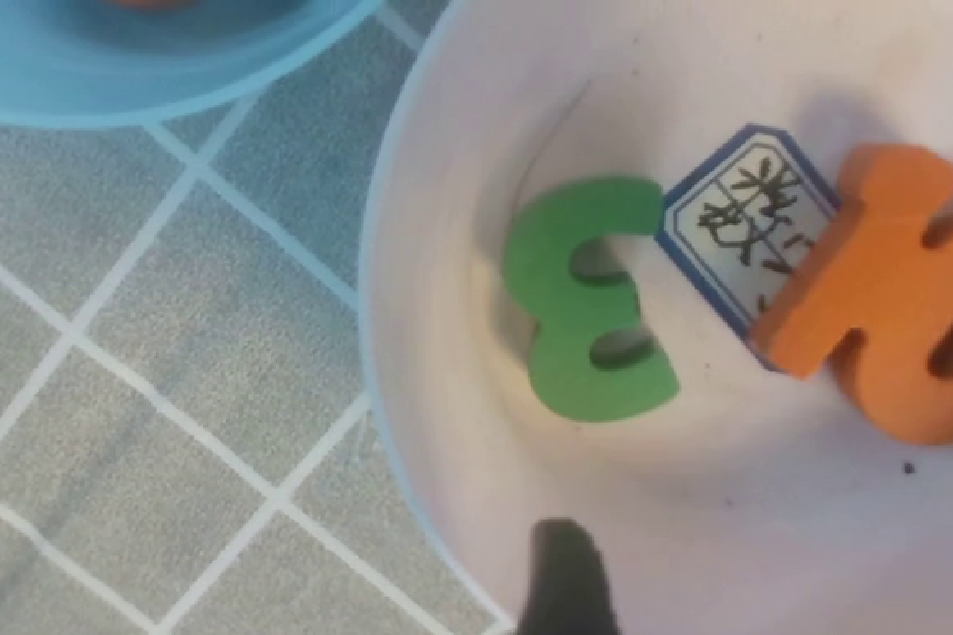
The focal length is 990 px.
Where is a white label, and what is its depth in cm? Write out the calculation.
Pixel: (745, 215)
Endpoints: (702, 164), (791, 269)
Apparent size = √((791 - 702)² + (269 - 164)²) = 138 px
True size ≈ 2.3 cm
Depth = focal length × true size / apparent size = 990 × 2.3 / 138 = 16.5 cm
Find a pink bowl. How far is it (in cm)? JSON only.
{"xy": [450, 494], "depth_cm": 14.2}
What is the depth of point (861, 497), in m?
0.170
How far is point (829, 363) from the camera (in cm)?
16.8
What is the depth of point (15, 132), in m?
0.176
